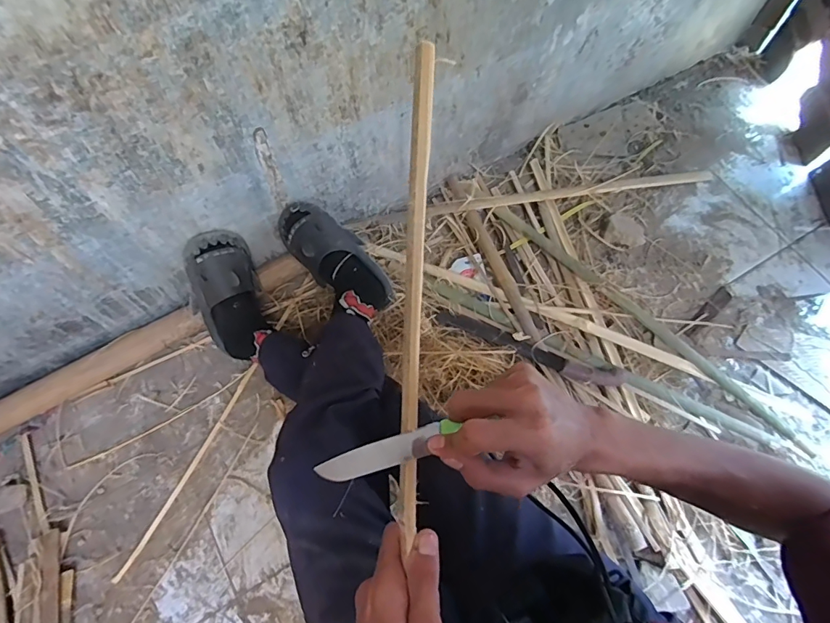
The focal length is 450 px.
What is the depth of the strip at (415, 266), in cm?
33.2
